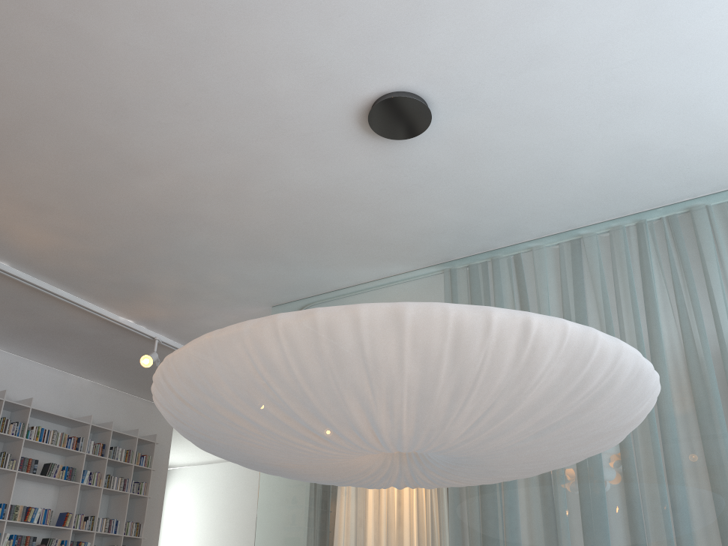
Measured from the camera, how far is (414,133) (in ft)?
8.58

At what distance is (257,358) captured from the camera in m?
1.45

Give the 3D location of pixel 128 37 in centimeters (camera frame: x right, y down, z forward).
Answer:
(-78, -77, 227)

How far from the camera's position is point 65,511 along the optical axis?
4798 millimetres

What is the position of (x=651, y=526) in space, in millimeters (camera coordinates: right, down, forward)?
(1134, 995, 2541)

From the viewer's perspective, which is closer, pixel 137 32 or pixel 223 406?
pixel 223 406

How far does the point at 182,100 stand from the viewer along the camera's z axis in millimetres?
2519

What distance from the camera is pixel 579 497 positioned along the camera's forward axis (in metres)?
2.72

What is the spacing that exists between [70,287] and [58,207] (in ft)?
2.93

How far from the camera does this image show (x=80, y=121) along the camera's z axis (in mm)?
2626

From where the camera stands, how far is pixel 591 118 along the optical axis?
2576mm

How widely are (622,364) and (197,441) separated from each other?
3.90 feet

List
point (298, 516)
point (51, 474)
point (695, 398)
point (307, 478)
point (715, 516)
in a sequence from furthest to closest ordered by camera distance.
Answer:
1. point (51, 474)
2. point (298, 516)
3. point (695, 398)
4. point (715, 516)
5. point (307, 478)

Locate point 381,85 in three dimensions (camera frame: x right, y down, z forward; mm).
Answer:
(62, -669, 2438)

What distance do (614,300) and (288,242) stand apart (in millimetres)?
1602

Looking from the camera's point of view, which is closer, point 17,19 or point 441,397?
point 441,397

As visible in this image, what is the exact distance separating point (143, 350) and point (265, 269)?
5.41 feet

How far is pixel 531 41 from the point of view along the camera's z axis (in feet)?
7.41

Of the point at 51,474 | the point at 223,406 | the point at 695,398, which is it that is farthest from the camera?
the point at 51,474

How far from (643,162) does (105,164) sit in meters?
2.26

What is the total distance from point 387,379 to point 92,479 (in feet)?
14.3

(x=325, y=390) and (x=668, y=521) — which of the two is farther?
(x=668, y=521)

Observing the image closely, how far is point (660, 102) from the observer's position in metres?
2.50
